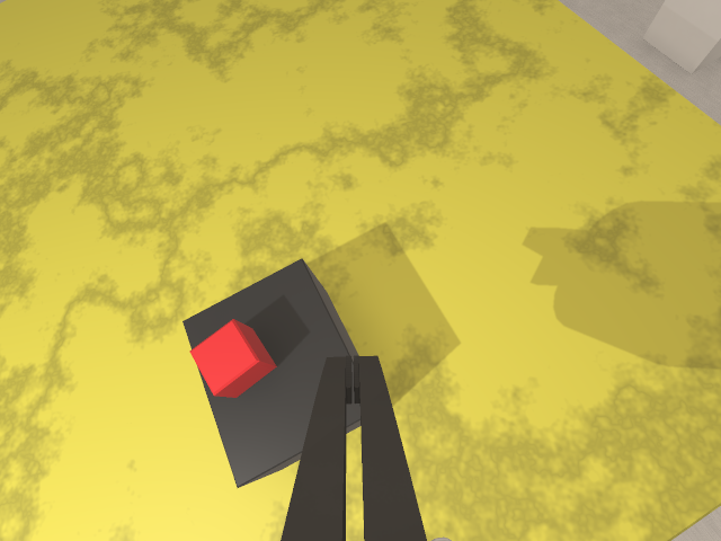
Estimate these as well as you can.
### Depth estimate for the spot at (198,271), please. (Unit: centimetres)
about 33.8 cm

### Which of the spot at (359,344) and the cube @ (232,360) is the camera farther from?
the spot at (359,344)

### How far is the box @ (291,386) from me, looking through this camera (centimetres)?
about 21.8 cm

### Say the depth of the spot at (657,140). (Unit: centimetres)
about 32.2 cm

### Can you tell how far the spot at (551,272) is from the camera (centimetres)?
about 29.6 cm

### distance from camera to the spot at (65,126) (centimetres)?
about 42.3 cm

